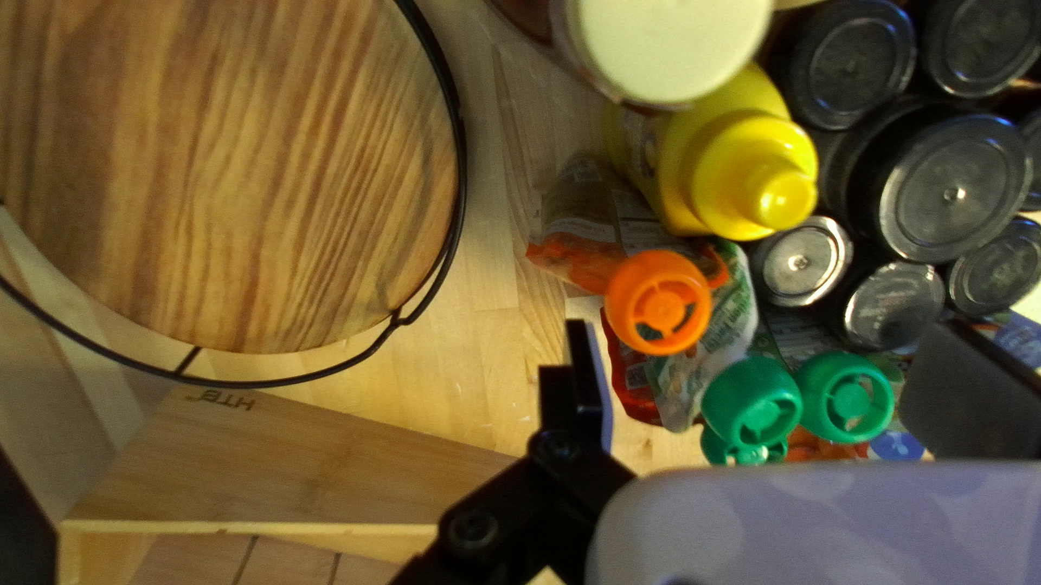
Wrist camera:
is the yellow cap at pixel (753,186) narrow enough for a gripper opening of 7 cm? Answer yes or no.
=> Yes
The spot occupied by the yellow bottle at pixel (717,159) is where the yellow cap at pixel (753,186) needs to end up; what move in the camera's left/right, up/down and forward/back directions gets it there? Report lengths in centimetres. Use signs: + is right and up and forward.
=> [-0.6, 1.1, 1.2]
